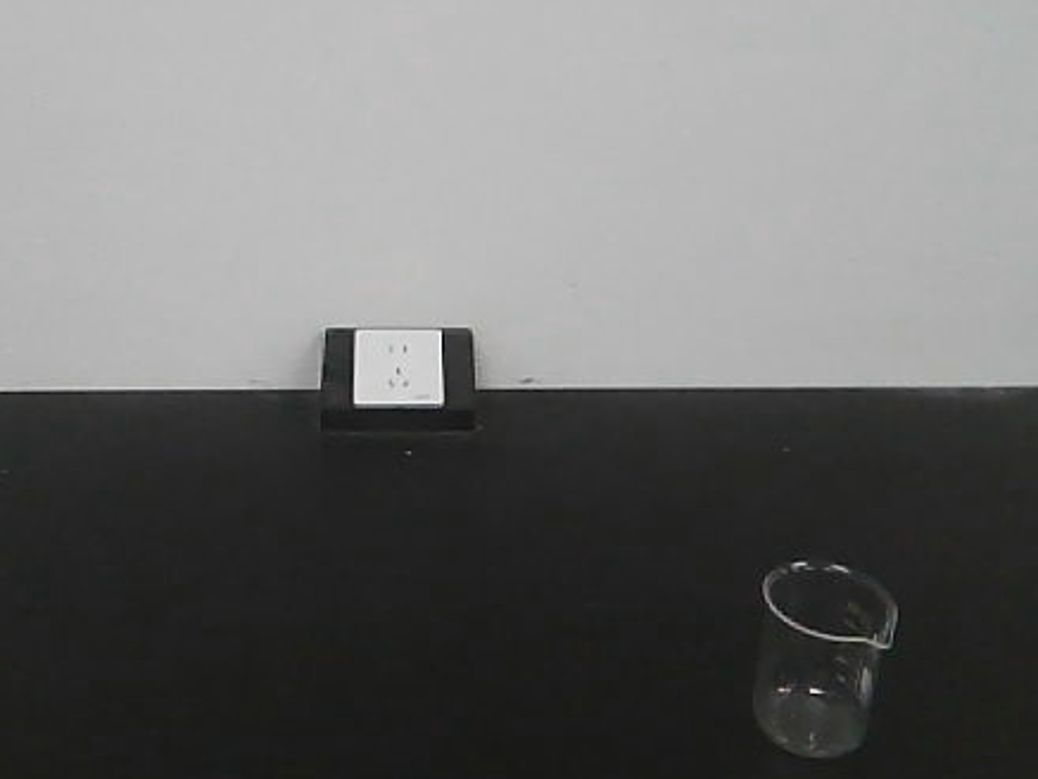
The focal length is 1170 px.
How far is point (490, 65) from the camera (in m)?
1.029
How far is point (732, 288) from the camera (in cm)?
112.2
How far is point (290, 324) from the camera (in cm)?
112.9
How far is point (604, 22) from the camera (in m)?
1.021
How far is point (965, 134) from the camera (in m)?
1.073
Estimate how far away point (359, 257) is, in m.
1.105
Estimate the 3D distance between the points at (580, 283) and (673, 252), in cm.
9.1
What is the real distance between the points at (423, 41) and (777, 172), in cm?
34.7
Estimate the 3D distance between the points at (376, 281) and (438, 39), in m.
0.233
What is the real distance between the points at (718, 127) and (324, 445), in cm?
46.1
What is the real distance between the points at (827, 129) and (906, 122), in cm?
7.4
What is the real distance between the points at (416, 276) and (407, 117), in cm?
15.2
